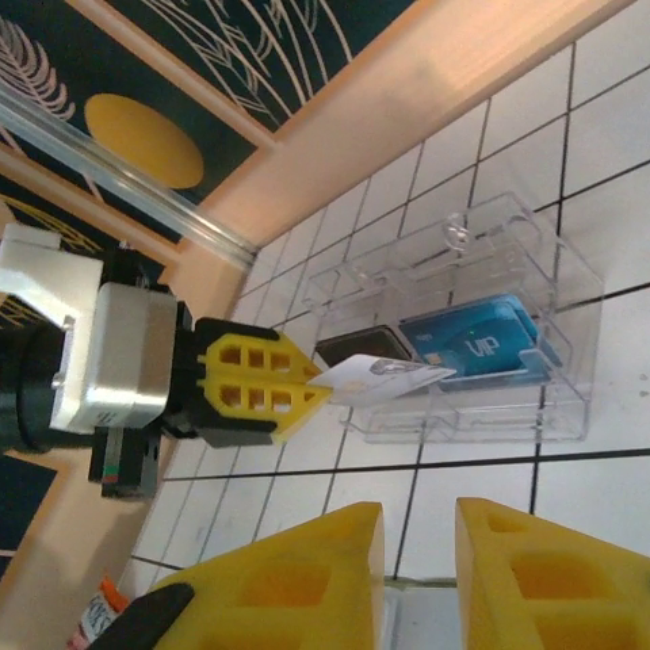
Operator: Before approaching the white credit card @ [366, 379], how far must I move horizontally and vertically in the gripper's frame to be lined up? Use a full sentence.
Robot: The sideways and vertical offset from the gripper's axis to the white credit card @ [366, 379] is 0.02 m left and 0.06 m down.
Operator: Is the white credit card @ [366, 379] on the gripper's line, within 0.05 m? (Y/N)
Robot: N
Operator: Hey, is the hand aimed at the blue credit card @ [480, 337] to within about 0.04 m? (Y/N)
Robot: N
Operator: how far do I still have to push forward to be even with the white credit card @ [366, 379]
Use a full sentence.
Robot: Ignoring sideways offset, the white credit card @ [366, 379] is ahead of the fingertips along the gripper's axis by 0.15 m.
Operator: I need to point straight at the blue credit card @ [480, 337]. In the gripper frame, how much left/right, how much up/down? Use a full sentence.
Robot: To line the gripper up with the blue credit card @ [480, 337] in its own frame, it should move 0.04 m right and 0.07 m down.
